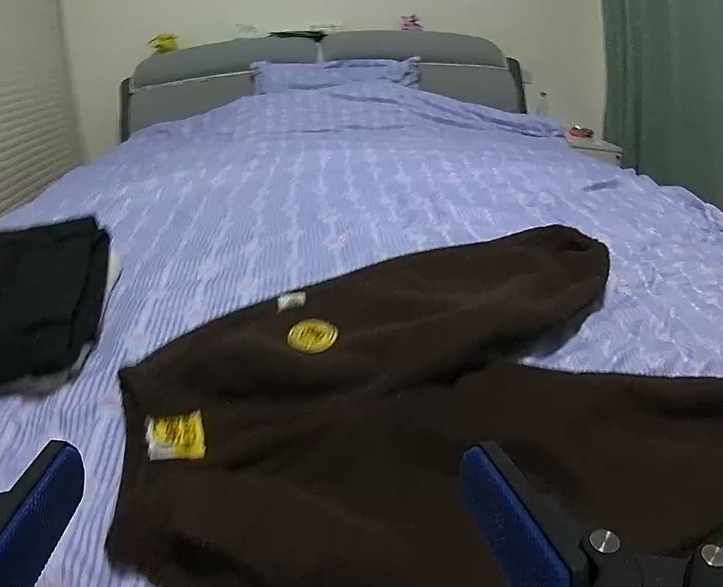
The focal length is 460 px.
Query: Distance from the spot at pixel (527, 8) to the spot at pixel (335, 438) in feet?
Result: 8.2
Query: Which sits in front relative to the camera, the spot at pixel (527, 8) or the spot at pixel (141, 258)?
Result: spot at pixel (141, 258)
Query: whether the spot at pixel (335, 438) is farther from the viewer than the spot at pixel (605, 52)
Reply YES or NO.
Result: NO
Query: If you measured straight from the spot at pixel (79, 59) to the spot at pixel (460, 6) with a ruler, what would you get in feet?
Result: 6.6
Query: Find the distance between the spot at pixel (210, 81) and the camera. Report lengths in feet.
Result: 5.9
Query: I'm wondering how far the spot at pixel (141, 258) is from the spot at pixel (605, 52). Report lengths in feet.
Result: 8.4
